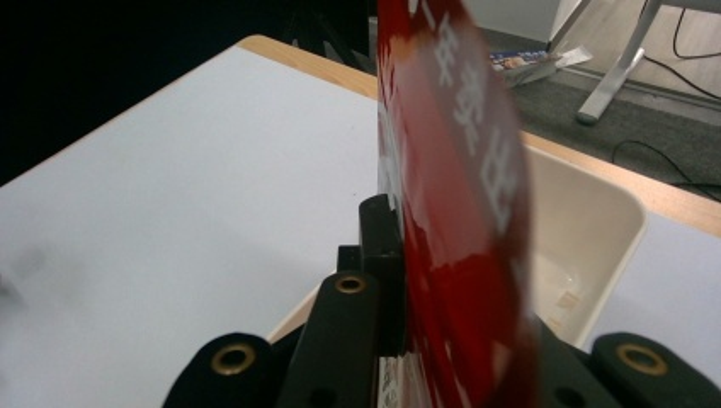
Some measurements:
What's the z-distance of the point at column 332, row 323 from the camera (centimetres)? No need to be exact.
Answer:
The distance from the camera to the point at column 332, row 323 is 6 cm.
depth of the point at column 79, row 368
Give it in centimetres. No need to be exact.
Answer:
The point at column 79, row 368 sits 30 cm from the camera.
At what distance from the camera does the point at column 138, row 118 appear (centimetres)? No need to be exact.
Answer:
The distance between the lens and the point at column 138, row 118 is 49 cm.
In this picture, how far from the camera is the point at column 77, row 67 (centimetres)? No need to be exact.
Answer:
Relative to the camera, the point at column 77, row 67 sits at a depth of 84 cm.
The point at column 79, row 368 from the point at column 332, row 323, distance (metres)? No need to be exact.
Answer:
The straight-line distance between the point at column 79, row 368 and the point at column 332, row 323 is 0.34 m.
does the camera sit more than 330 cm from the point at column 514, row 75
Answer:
Nope.
